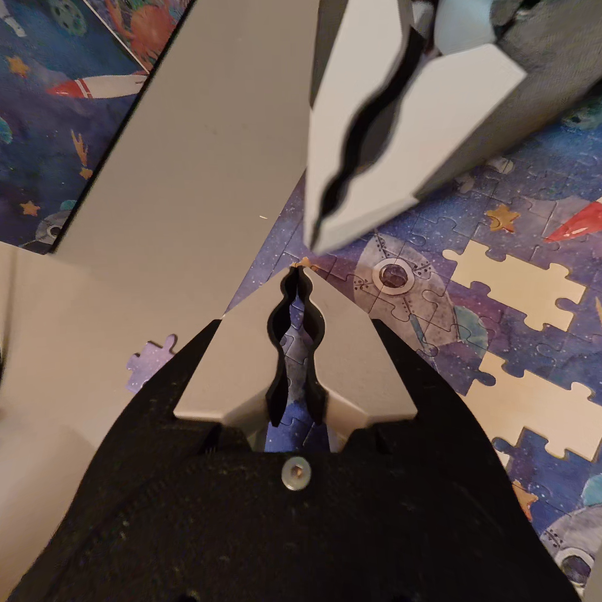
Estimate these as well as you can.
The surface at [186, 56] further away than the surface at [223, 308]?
yep
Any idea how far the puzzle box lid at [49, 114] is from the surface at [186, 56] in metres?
My estimate is 0.101 m.
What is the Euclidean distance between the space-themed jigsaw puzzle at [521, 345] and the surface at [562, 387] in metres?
About 0.027 m.
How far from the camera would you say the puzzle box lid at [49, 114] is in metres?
The puzzle box lid at [49, 114] sits about 0.150 m away.
